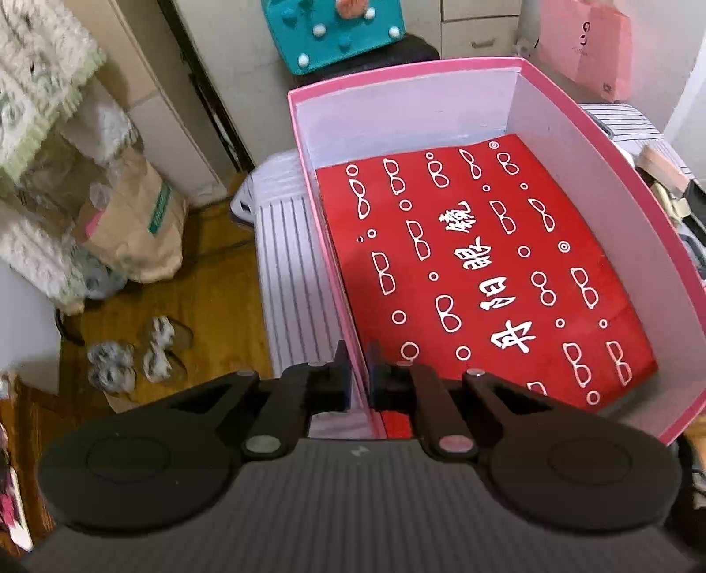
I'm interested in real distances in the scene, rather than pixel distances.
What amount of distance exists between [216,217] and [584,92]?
137.3 cm

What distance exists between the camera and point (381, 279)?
23.7 cm

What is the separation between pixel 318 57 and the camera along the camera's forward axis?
2.160 ft

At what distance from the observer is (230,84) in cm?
77.8

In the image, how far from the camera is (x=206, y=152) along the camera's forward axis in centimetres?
108.4

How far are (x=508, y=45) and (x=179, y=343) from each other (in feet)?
5.237

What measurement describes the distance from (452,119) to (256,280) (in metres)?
0.915

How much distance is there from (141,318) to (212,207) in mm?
530

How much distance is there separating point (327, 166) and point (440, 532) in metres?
0.272

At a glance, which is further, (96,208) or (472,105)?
(96,208)

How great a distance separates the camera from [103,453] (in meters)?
0.043

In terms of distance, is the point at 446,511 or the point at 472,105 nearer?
the point at 446,511

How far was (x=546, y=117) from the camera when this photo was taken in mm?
228

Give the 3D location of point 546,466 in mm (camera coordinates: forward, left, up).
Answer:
(46, -35, -36)

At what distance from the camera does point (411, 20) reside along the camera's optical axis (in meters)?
0.790

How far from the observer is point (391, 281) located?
23.6 cm

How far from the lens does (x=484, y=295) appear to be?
21.9 centimetres

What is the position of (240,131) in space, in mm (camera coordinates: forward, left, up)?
(933, 368, 448)

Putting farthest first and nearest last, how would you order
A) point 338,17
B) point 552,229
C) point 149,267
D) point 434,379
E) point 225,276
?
point 225,276, point 149,267, point 338,17, point 552,229, point 434,379

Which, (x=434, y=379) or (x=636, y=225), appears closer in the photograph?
(x=434, y=379)

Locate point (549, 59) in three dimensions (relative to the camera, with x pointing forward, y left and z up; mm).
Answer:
(725, -592, 655)

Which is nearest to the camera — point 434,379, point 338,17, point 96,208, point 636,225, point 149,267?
point 434,379

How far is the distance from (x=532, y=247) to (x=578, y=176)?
78 mm
